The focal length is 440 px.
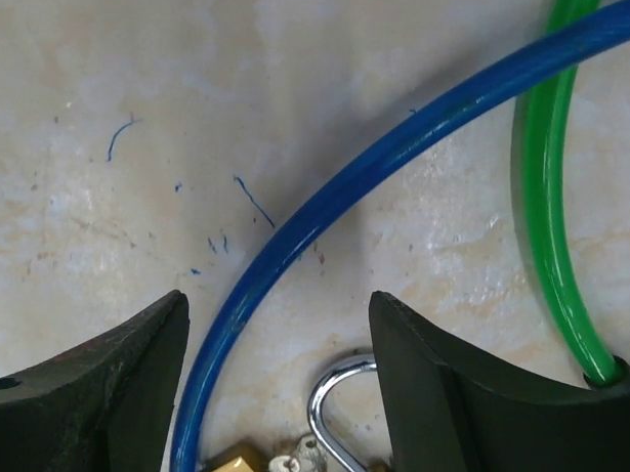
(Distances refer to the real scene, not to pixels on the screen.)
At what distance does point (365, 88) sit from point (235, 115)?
0.152 feet

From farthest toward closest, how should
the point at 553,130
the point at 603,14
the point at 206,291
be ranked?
1. the point at 206,291
2. the point at 553,130
3. the point at 603,14

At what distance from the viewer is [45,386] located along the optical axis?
68 mm

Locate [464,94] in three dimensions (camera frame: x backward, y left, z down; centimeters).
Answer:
(-13.8, -4.6, -4.4)

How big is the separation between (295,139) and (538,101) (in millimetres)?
83

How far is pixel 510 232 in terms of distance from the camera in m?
0.173

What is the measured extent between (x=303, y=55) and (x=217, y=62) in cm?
2.9

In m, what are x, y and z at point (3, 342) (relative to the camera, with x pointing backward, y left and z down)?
(-0.190, 0.139, 0.048)

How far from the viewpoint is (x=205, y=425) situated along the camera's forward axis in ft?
0.679

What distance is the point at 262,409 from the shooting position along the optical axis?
203mm

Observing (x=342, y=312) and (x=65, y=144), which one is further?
(x=342, y=312)

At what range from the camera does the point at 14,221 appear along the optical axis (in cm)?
16.9

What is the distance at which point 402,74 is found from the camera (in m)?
0.152

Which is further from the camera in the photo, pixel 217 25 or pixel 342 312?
pixel 342 312

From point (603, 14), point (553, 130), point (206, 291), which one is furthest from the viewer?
point (206, 291)

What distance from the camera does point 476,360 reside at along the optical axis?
8.8 centimetres

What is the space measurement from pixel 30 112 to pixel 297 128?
97 mm

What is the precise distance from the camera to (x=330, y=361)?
19.4 centimetres

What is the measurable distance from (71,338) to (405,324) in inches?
6.05

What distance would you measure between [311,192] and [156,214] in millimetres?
61

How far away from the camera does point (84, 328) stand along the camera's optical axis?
187 millimetres

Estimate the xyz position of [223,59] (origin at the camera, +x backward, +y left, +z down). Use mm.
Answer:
(-149, 31, -60)
